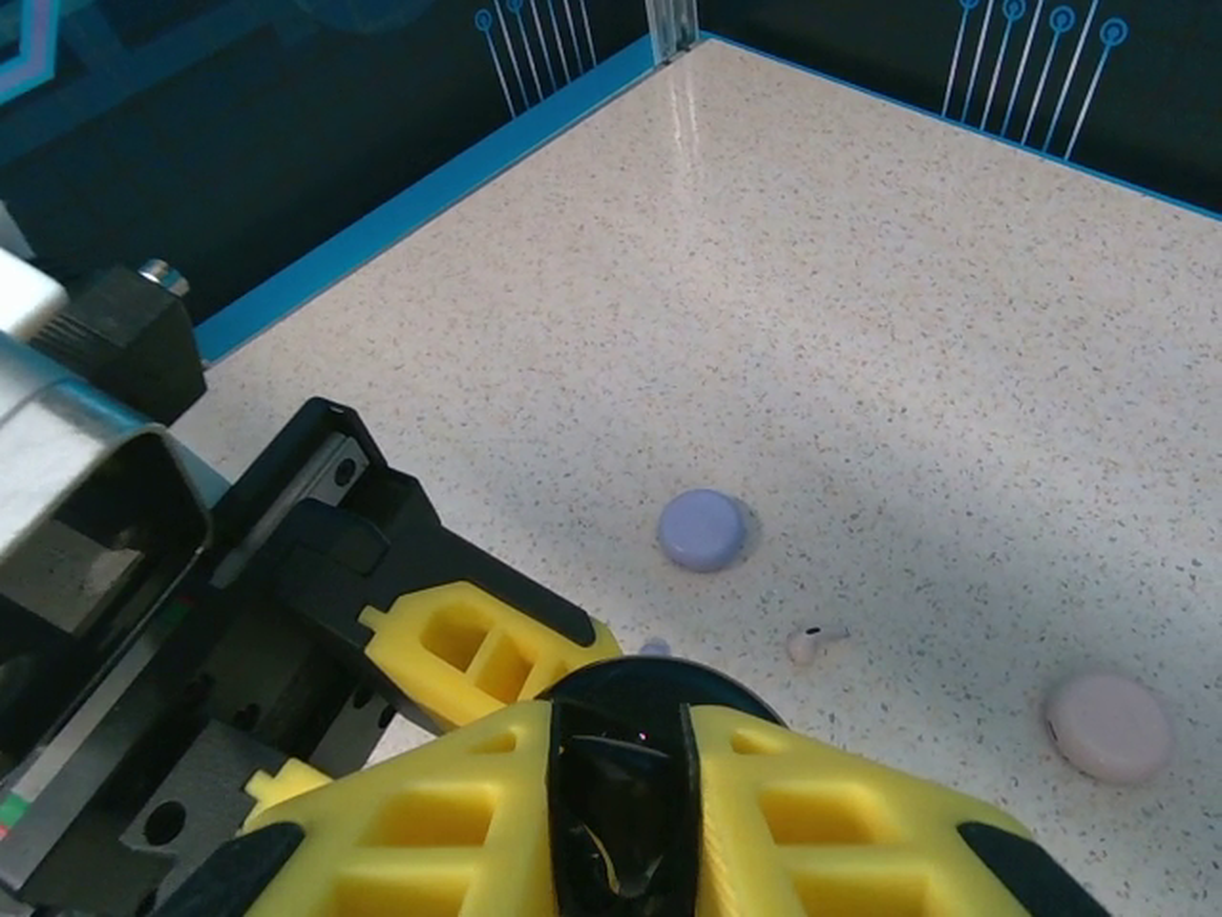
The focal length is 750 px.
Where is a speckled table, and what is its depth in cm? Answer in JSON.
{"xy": [917, 344], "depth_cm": 49.6}
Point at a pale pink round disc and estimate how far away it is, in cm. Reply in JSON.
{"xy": [1108, 726], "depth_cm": 33.3}
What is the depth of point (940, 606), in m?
0.396
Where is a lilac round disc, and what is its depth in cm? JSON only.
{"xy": [701, 530], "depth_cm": 42.6}
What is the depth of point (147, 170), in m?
0.579
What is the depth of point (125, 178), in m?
0.571
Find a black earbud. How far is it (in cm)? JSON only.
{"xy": [625, 812], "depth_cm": 8.5}
